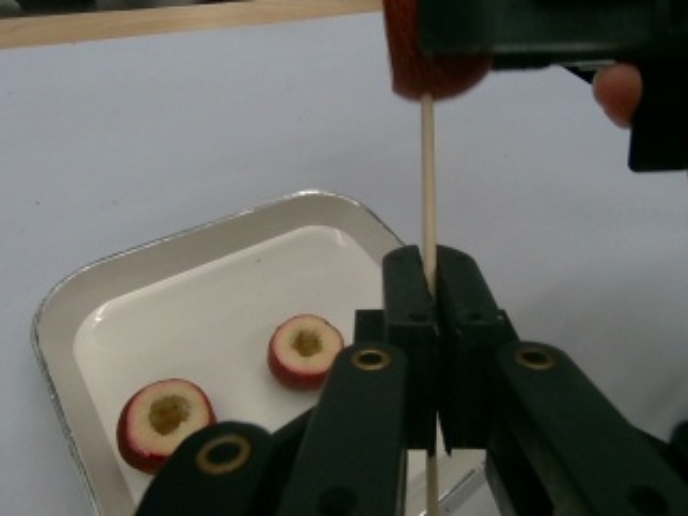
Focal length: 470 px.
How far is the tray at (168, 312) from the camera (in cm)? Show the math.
True span ≈ 15.1 cm
Opposite edges: (60, 418), (385, 228)
Span in pixels = √((385 − 60)² + (418 − 228)²) = 376 px
Depth = focal length × true span ÷ span in pixels = 470 × 15.1 ÷ 376 = 18.9 cm
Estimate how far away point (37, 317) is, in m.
0.167
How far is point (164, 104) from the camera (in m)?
0.300
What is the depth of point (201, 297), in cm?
20.6
